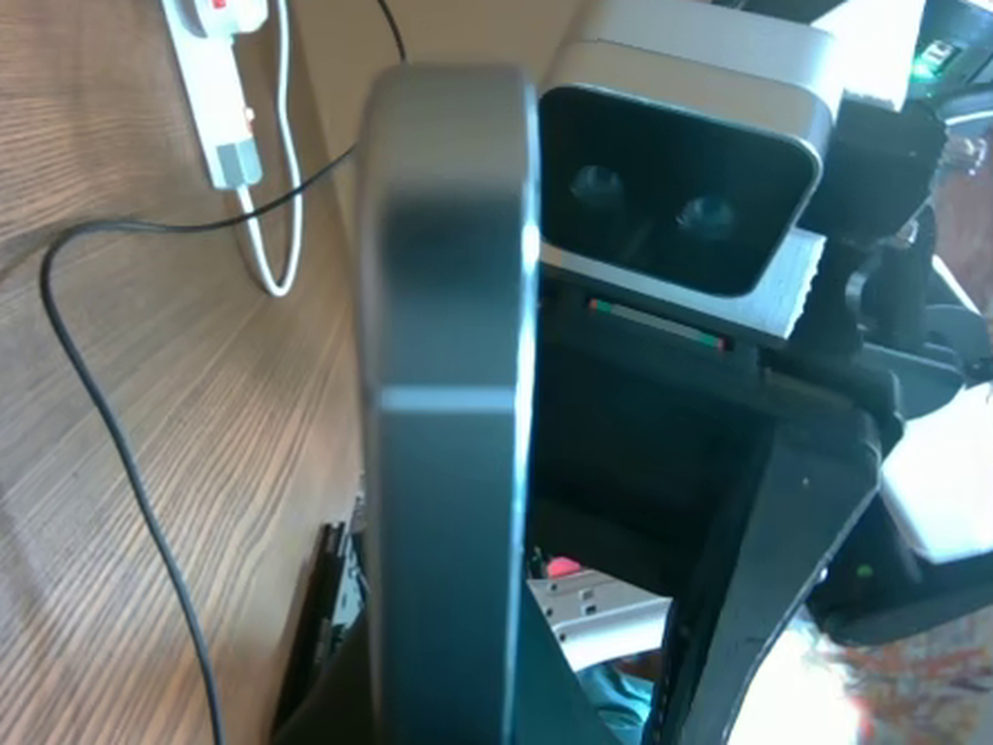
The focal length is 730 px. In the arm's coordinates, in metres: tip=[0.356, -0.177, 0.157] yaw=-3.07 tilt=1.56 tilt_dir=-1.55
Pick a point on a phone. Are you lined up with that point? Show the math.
Phone: at (455, 343)
Spot straight below the gripper: left of the image
Offset right in the image ≈ -0.051 m, ignoring height (the point only appears right of the landing spot because of the viewpoint)
Offset up in the image ≈ -0.023 m
Image right, in the arm's axes = (cos(yaw), sin(yaw)) = (cos(-3.07), sin(-3.07)) = (-0.997, -0.072)
Image up, in the arm's axes = (-sin(yaw), cos(yaw)) = (0.072, -0.997)
Move = offset right × image right + offset up × image up = -0.051 × (-0.997, -0.072) + (-0.023) × (0.072, -0.997) = (0.049, 0.027) m
Goal = tip + move = (0.356, -0.177) + (0.049, 0.027) = (0.405, -0.150) m
Length of the move = √(0.049² + 0.027²) = 0.056 m
Lined up (within 0.02 m)? 0.056 ≥ 0.02, so no
